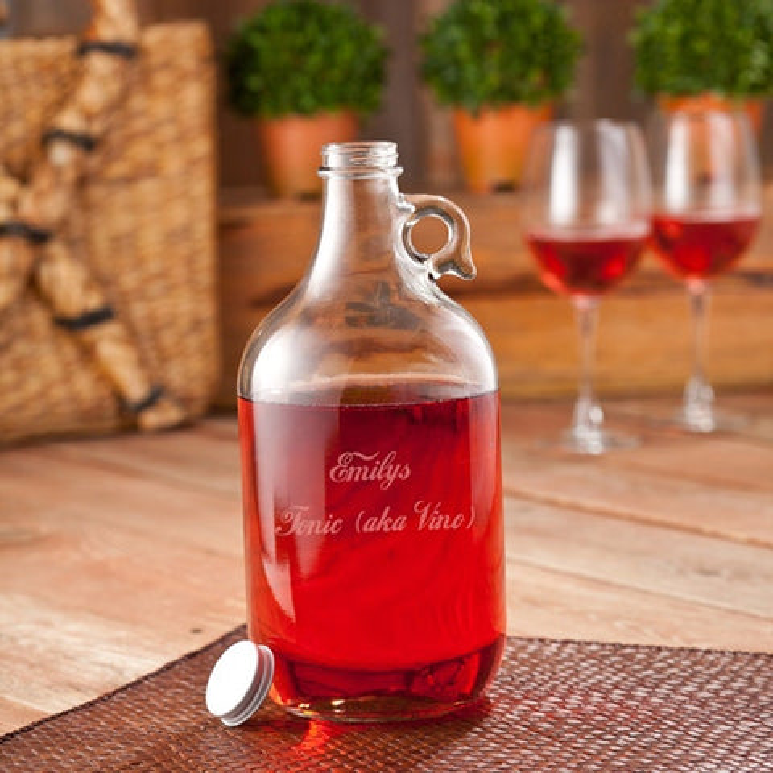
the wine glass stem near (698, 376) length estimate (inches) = 4.3
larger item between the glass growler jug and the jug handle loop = glass growler jug
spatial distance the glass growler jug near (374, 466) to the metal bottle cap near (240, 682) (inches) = 4.8
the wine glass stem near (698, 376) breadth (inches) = 0.3
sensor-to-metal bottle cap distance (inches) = 44.3
